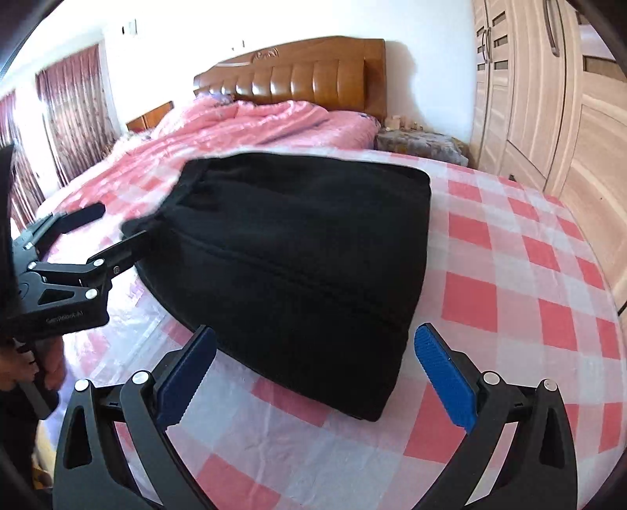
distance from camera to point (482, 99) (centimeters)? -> 87.2
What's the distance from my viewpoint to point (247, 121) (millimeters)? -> 1132
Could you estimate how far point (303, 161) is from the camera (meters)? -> 0.270
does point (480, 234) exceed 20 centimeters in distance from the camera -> yes
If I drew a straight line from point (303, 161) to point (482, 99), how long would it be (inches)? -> 53.2
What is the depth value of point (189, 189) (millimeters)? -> 249
